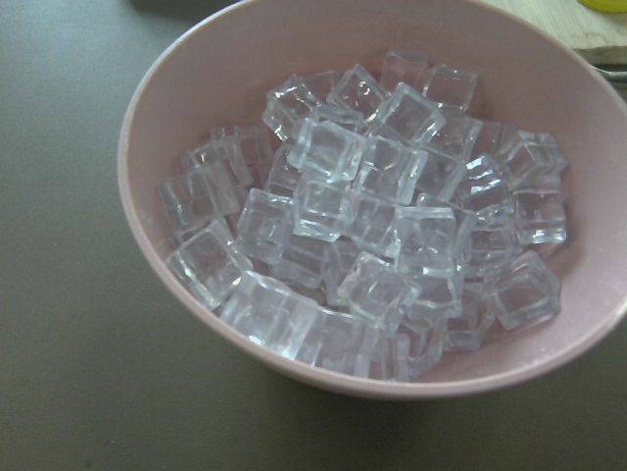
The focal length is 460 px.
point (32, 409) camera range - 20.8 cm
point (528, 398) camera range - 21.9 cm
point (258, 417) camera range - 21.0 cm
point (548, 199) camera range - 20.5 cm
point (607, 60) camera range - 34.9 cm
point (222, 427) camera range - 20.7 cm
